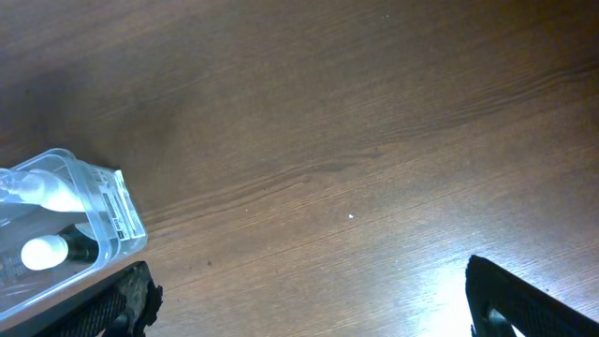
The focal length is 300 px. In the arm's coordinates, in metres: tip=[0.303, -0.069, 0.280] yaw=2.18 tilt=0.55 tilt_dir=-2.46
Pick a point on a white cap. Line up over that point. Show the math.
White cap: at (44, 252)
Where the gripper would land: (308, 223)
Offset right in the picture ≈ -0.245 m
Offset up in the picture ≈ -0.022 m
Picture right, in the arm's axes = (cos(yaw), sin(yaw)) = (cos(2.18), sin(2.18)) = (-0.572, 0.820)
Picture up, in the arm's axes = (-sin(yaw), cos(yaw)) = (-0.820, -0.572)
Move = offset right * picture right + offset up * picture up = -0.245 * (-0.572, 0.820) + (-0.022) * (-0.820, -0.572) = (0.158, -0.188) m
New position = tip + move = (0.303, -0.069) + (0.158, -0.188) = (0.461, -0.257) m
Length of the move = sqrt(0.158^2 + (-0.188)^2) = 0.246 m
Lined up already (within 0.02 m)? 0.246 >= 0.02, so no
